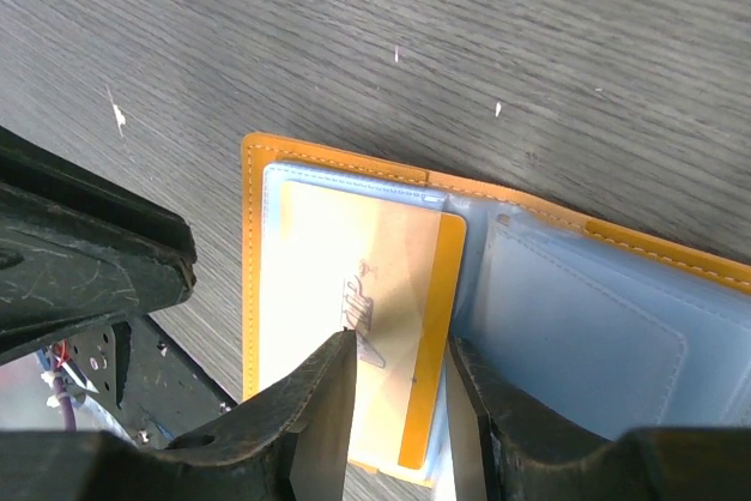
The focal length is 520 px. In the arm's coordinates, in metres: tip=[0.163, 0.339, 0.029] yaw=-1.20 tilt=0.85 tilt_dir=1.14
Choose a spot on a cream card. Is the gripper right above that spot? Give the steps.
Cream card: at (315, 264)
Spot straight below the gripper: (404, 344)
Gap right in the picture ≈ -0.029 m
Gap up in the picture ≈ 0.021 m
Picture right, in the arm's axes = (cos(yaw), sin(yaw)) = (cos(-1.20), sin(-1.20)) = (0.362, -0.932)
Picture up, in the arm's axes = (-sin(yaw), cos(yaw)) = (0.932, 0.362)
Move = gap right × picture right + gap up × picture up = -0.029 × (0.362, -0.932) + 0.021 × (0.932, 0.362) = (0.009, 0.035) m
Goal = tip + move = (0.163, 0.339) + (0.009, 0.035) = (0.172, 0.374) m
Distance to move = √(0.009² + 0.035²) = 0.036 m
Lined up (within 0.02 m)? 0.036 ≥ 0.02, so no
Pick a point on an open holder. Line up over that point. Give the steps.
Open holder: at (627, 346)
Spot straight below the gripper: (404, 344)
Gap right in the picture ≈ 0.061 m
Gap up in the picture ≈ 0.015 m
Picture right, in the arm's axes = (cos(yaw), sin(yaw)) = (cos(-1.20), sin(-1.20)) = (0.362, -0.932)
Picture up, in the arm's axes = (-sin(yaw), cos(yaw)) = (0.932, 0.362)
Move = gap right × picture right + gap up × picture up = 0.061 × (0.362, -0.932) + 0.015 × (0.932, 0.362) = (0.036, -0.051) m
Goal = tip + move = (0.163, 0.339) + (0.036, -0.051) = (0.199, 0.288) m
Distance to move = √(0.036² + (-0.051)²) = 0.062 m
Lined up to begin with (within 0.02 m)? 0.062 ≥ 0.02, so no
